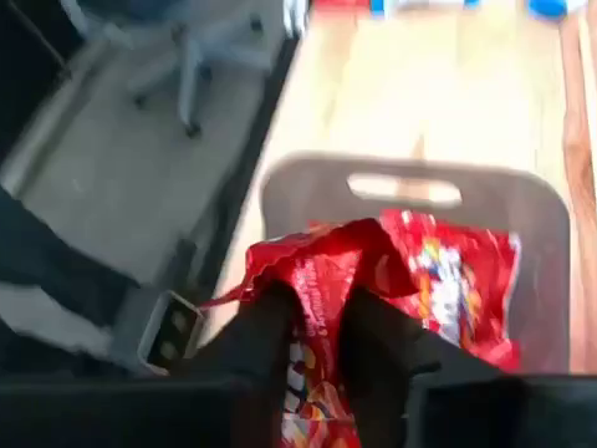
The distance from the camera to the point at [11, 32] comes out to one hundred seventy-one centimetres.
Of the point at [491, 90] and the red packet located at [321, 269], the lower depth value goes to the red packet located at [321, 269].
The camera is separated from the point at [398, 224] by twenty-one centimetres.
